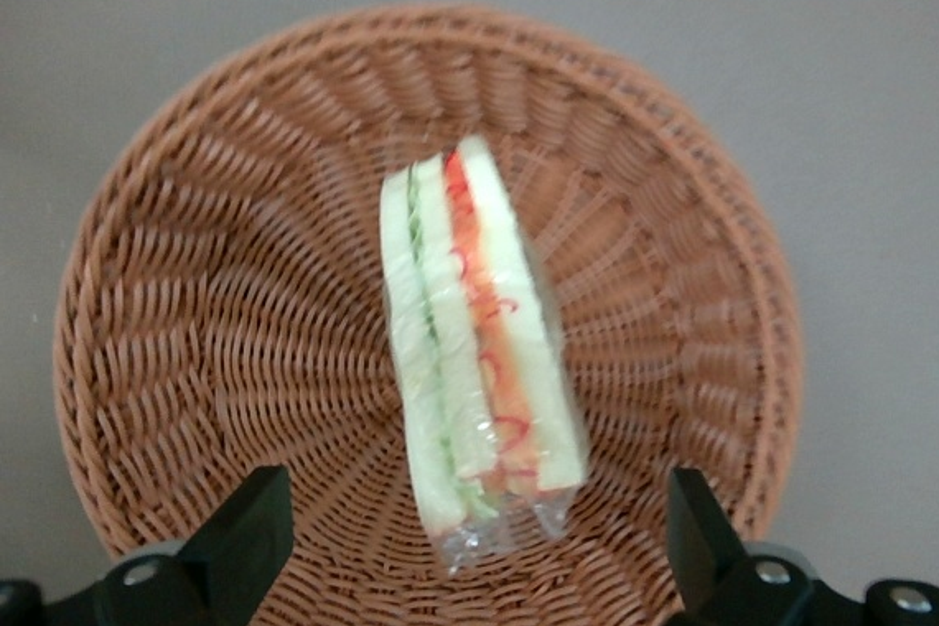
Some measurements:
Can you tell me the distance from the gripper's fingers to the sandwich at pixel 473,350 in centimeters? Answer: ~4.5 cm
